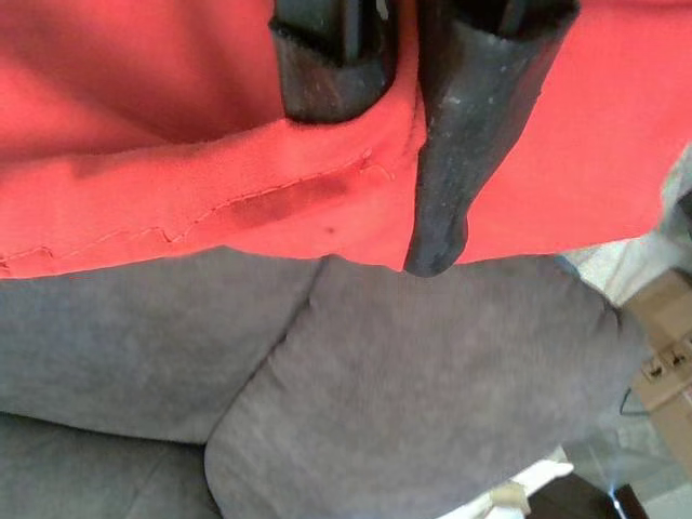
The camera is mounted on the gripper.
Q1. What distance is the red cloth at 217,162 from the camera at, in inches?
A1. 2.4

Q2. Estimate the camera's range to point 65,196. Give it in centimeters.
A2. 7.4

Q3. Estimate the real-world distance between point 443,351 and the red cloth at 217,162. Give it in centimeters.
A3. 28.8

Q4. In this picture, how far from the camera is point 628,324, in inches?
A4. 13.2

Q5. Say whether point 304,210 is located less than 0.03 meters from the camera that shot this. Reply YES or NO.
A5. NO

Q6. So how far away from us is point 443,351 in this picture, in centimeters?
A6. 32.2

